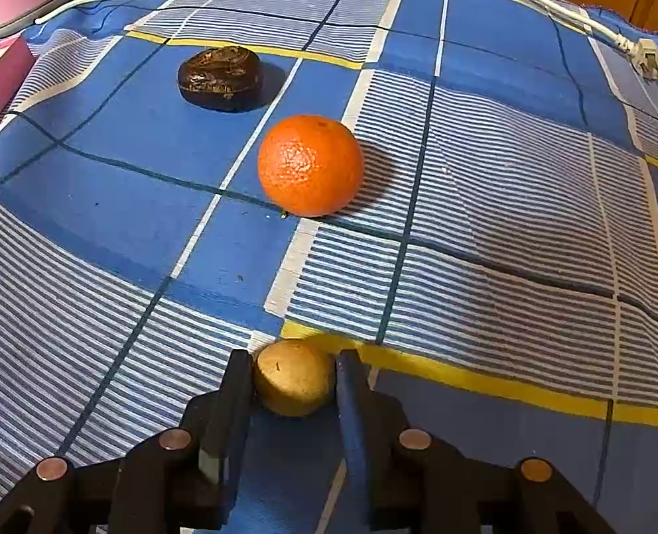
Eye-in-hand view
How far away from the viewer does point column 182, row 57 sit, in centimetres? Approx. 21.6 cm
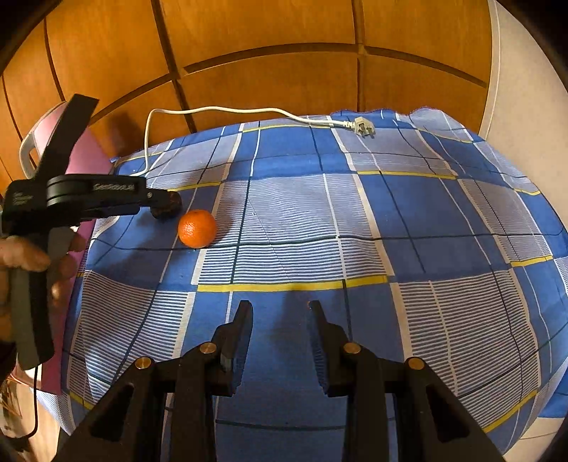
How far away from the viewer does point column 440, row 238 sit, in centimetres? Approx. 18.4 cm
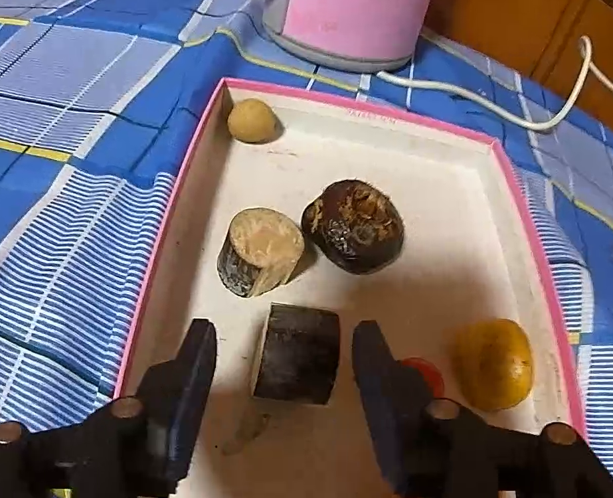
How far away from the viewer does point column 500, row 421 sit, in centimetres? Approx. 16.8 cm
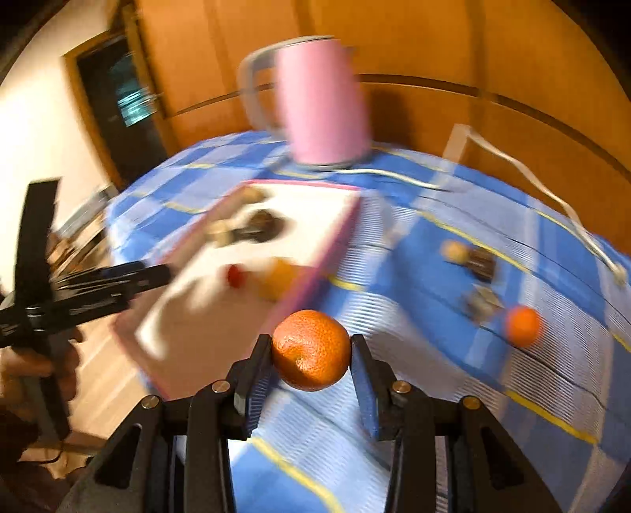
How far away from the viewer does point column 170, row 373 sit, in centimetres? Approx. 19.2 cm
